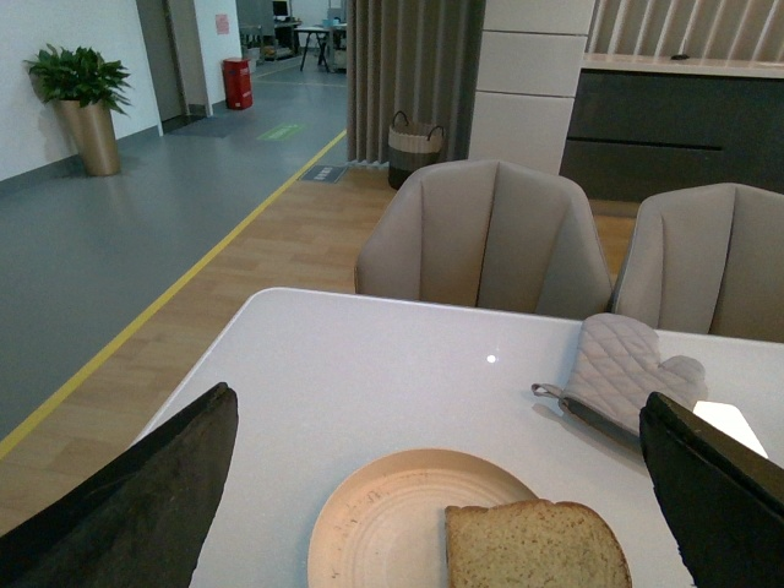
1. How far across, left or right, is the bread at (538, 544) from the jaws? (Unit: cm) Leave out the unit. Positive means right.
11.2
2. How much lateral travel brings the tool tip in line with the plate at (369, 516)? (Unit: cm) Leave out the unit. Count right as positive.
-2.9
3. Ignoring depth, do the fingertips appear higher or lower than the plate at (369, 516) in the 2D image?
Higher.
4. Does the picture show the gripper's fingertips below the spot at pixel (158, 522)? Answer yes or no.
No.
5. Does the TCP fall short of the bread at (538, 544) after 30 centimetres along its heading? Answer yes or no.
No.
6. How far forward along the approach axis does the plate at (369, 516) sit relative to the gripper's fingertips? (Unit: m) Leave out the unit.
0.216
